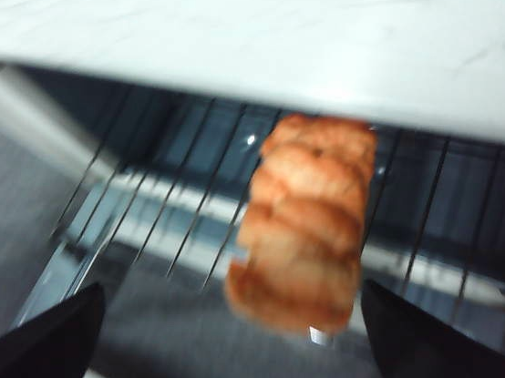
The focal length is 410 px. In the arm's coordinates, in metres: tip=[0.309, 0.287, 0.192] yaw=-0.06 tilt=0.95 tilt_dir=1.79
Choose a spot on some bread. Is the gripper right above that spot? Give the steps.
Bread: at (301, 229)
Spot straight below the gripper: (275, 327)
Error right in the picture ≈ 0.015 m
Error up in the picture ≈ 0.036 m
Picture right, in the arm's axes = (cos(yaw), sin(yaw)) = (cos(-0.06), sin(-0.06)) = (0.998, -0.060)
Picture up, in the arm's axes = (-sin(yaw), cos(yaw)) = (0.060, 0.998)
Move = error right · picture right + error up · picture up = 0.015 · (0.998, -0.060) + 0.036 · (0.060, 0.998) = (0.017, 0.035) m
Target = tip + move = (0.309, 0.287) + (0.017, 0.035) = (0.326, 0.322) m
Length of the move = √(0.017² + 0.035²) = 0.039 m
Lined up (within 0.02 m)? 0.039 ≥ 0.02, so no
